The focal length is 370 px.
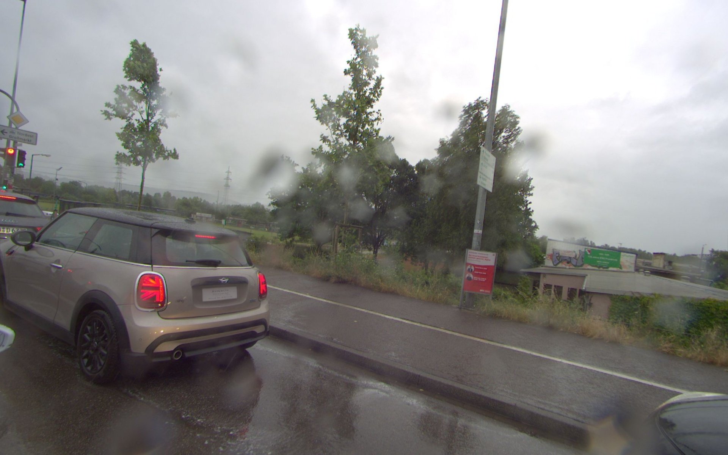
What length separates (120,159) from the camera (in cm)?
1736

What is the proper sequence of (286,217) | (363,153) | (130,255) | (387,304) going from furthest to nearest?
(286,217) → (363,153) → (387,304) → (130,255)

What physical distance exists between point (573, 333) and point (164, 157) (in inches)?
666

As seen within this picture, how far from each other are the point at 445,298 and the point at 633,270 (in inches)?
1953

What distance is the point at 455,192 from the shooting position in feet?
113

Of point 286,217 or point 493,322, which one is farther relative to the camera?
point 286,217

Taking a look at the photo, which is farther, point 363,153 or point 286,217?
point 286,217

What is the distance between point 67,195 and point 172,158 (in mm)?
7824

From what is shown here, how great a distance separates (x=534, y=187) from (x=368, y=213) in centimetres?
2536

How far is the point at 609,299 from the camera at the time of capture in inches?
649

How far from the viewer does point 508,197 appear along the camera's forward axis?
35.1m

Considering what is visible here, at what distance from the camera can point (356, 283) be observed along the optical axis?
955cm

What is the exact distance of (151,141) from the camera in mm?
16059

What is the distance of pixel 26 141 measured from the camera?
60.8 feet

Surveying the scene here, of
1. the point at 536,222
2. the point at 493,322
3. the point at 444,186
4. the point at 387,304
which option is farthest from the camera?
the point at 536,222

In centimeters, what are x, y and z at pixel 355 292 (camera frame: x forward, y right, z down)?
(862, -23, 122)

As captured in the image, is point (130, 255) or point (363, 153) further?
point (363, 153)

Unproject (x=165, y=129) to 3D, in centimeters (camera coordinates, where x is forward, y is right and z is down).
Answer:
(1854, -990, -518)

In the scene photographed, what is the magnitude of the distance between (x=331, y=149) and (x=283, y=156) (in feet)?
116

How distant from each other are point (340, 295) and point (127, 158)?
14.7 m

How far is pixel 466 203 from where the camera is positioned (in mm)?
33775

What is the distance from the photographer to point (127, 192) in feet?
69.6

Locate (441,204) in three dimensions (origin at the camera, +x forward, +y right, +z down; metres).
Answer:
(31.71, 6.45, -2.73)
